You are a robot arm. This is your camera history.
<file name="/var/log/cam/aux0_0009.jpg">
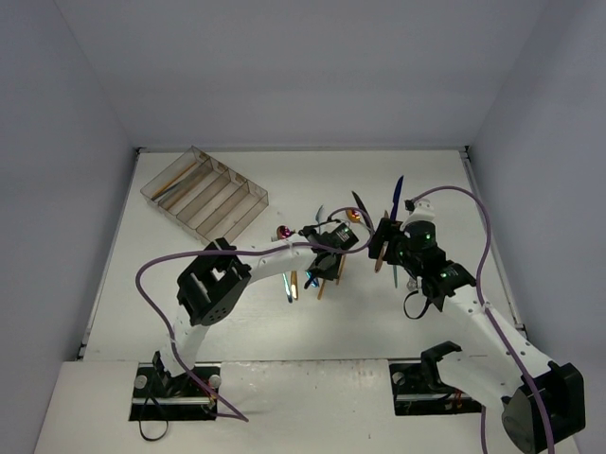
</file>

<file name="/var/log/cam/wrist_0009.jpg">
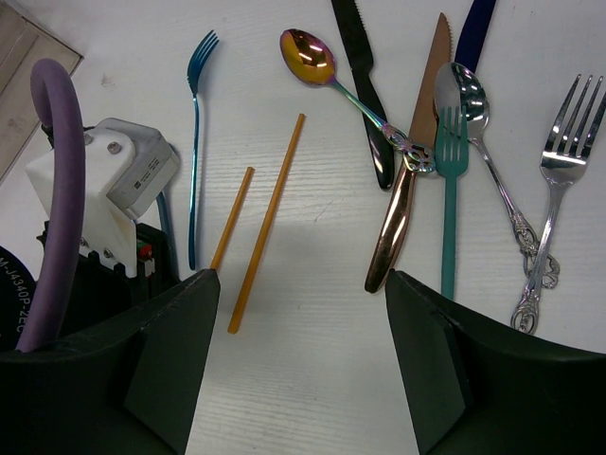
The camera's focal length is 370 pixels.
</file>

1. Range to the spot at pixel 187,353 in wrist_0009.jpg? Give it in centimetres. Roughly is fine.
approximately 11 cm
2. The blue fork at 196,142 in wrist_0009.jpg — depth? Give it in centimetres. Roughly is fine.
approximately 33 cm
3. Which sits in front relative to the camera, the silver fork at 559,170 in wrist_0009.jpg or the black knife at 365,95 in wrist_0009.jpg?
the silver fork
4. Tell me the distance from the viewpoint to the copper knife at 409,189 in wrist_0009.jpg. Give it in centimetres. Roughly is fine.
approximately 27 cm
